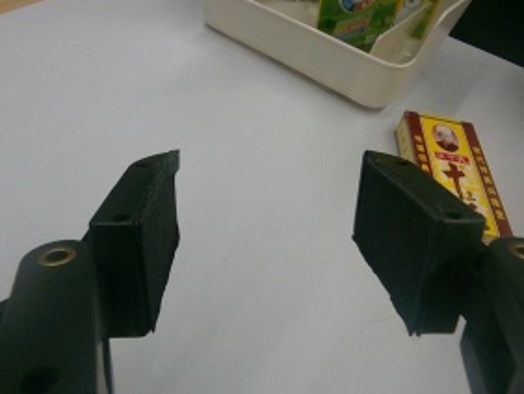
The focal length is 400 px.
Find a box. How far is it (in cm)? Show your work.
Position in the image: (439, 145)
Edges: (409, 112), (505, 210)
Size in pixels = √((505 - 409)² + (210 - 112)²) = 137 px
True size ≈ 10.7 cm
Depth = focal length · true size / size in pixels = 400 · 10.7 / 137 = 31.2 cm
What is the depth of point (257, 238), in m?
0.262
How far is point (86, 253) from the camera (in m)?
0.077
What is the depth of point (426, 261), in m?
0.080
